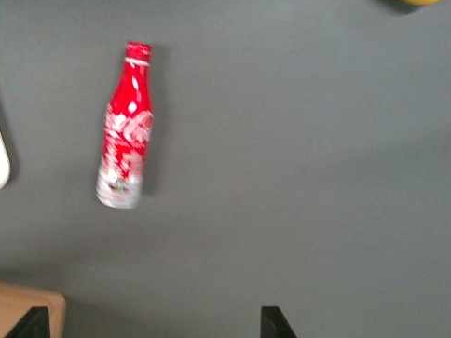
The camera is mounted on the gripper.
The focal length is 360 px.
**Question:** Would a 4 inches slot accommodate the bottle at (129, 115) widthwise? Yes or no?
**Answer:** yes

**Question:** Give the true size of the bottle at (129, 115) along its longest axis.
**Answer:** 7.3 inches

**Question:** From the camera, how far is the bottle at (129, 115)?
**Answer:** 15.4 inches

